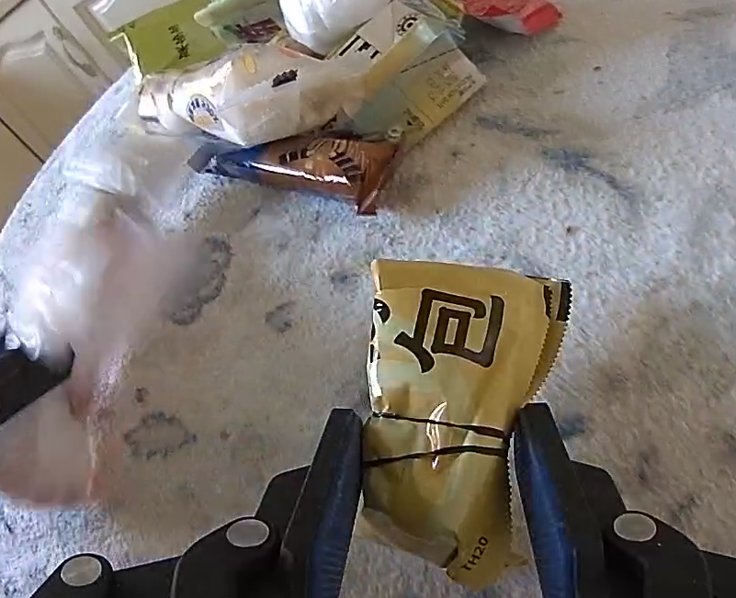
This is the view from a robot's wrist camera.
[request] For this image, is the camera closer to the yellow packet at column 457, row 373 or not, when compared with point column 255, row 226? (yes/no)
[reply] Yes
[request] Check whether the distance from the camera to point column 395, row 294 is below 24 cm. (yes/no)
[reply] Yes
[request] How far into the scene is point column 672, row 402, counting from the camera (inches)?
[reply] Point column 672, row 402 sits about 4.8 in away.
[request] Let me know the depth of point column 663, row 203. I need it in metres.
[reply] That's 0.147 m.
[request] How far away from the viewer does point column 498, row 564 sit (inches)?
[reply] Roughly 4.3 in.
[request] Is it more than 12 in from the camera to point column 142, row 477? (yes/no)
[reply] No
